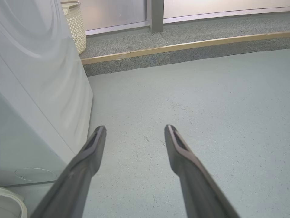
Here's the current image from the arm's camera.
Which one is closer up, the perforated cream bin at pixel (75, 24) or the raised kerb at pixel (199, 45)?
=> the perforated cream bin
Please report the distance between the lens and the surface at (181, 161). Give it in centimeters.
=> 8.7cm
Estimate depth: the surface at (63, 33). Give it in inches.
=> 19.6in
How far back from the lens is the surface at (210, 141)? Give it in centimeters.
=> 60.6cm
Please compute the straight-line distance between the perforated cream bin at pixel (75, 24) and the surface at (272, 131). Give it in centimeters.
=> 109.2cm
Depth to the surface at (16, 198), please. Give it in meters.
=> 0.300m
